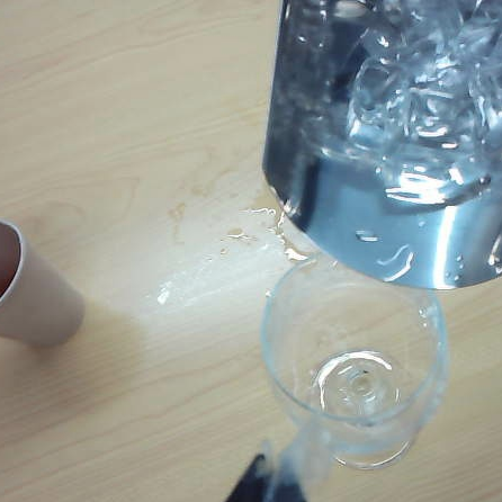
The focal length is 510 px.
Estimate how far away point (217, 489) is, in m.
0.349
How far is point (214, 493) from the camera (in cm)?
34.8
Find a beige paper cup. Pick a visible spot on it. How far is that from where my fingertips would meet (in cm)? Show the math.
Where the fingertips would meet: pixel (270, 476), depth ≈ 9.5 cm
Beige paper cup: pixel (32, 306), depth ≈ 35.0 cm
Ahead = object depth - fingertip depth = 35.0 - 9.5 = 25.5 cm
Right of the fingertips ≈ -18.7 cm
Down from the fingertips ≈ -1.4 cm
Total distance = √(ahead² + right² + down²) = √(25.5² + (-18.7)² + (-1.4)²) = 31.7 cm
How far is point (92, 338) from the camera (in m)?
0.405
